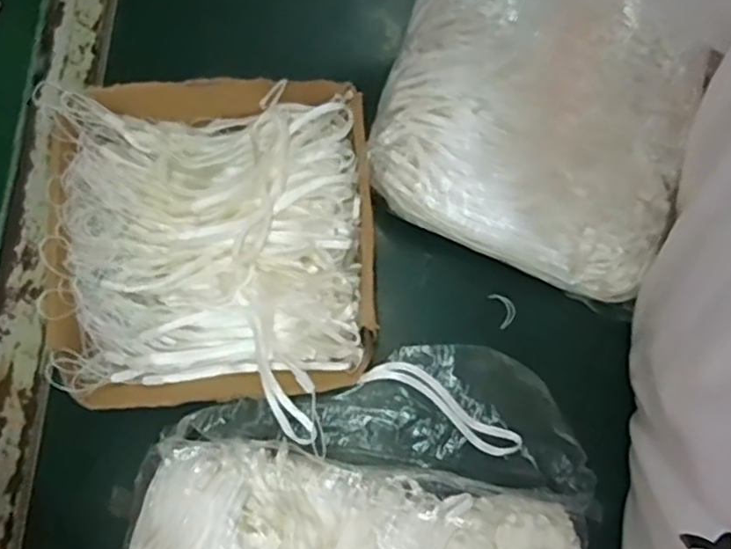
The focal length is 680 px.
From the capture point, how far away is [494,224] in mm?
420

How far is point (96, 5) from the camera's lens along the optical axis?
501 millimetres

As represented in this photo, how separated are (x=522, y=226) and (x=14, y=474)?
35.6 cm

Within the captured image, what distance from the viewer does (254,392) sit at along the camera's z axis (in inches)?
16.00

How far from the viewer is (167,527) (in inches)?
15.34

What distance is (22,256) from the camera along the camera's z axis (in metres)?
0.465

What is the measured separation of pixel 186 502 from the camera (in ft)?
1.280

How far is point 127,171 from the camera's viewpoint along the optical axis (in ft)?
1.418

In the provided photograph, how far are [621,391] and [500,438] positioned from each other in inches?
3.30

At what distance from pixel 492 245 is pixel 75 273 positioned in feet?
0.850

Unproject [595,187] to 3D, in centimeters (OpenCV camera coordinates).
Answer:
(14.8, -5.6, 43.1)

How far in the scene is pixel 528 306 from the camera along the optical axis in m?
0.447

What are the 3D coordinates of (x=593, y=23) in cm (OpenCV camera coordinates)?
(15.4, -16.9, 45.3)

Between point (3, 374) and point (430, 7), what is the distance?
0.372m

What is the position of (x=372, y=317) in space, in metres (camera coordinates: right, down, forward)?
(0.004, 0.026, 0.405)

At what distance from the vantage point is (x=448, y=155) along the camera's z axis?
0.413 metres

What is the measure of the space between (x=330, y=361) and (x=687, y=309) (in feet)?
0.671

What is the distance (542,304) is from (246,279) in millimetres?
194
